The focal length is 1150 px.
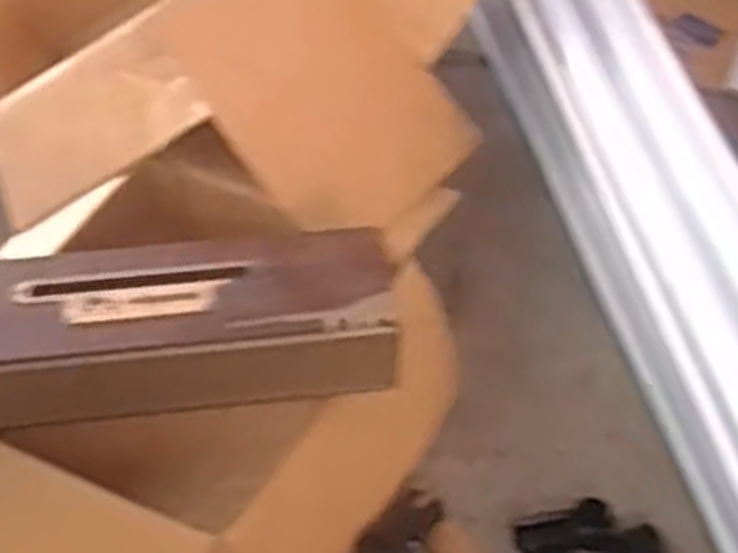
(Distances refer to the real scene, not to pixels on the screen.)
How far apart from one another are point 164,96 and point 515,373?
420mm

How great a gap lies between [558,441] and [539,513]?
4.12 inches

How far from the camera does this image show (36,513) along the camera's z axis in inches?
36.28

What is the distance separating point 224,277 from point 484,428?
0.323 m

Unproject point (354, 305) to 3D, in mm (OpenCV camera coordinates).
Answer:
(-11, 21, 853)

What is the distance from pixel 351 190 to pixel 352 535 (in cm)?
29.9

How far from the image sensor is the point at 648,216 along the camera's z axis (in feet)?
3.270

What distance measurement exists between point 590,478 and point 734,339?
8.33 inches

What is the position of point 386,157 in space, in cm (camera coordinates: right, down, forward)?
(1.6, -10.9, 104.6)

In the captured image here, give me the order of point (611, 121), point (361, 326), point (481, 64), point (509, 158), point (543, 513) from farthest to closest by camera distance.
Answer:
point (481, 64)
point (509, 158)
point (611, 121)
point (543, 513)
point (361, 326)

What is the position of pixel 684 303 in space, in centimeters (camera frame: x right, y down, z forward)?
(25.2, 2.2, 92.1)

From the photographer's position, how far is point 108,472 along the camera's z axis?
1002 mm

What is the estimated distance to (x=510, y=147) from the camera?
125.1cm

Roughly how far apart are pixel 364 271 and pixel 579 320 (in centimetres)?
32.8

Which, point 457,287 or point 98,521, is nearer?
point 98,521

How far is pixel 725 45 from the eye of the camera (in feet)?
4.379

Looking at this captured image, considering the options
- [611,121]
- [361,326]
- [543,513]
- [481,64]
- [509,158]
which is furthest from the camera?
[481,64]

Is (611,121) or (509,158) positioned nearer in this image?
(611,121)

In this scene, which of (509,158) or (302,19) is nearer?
(302,19)

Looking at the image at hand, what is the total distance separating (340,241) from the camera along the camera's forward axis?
89.5cm

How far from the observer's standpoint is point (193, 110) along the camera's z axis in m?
1.021

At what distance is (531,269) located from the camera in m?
1.163

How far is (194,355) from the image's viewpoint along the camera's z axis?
83.3 cm
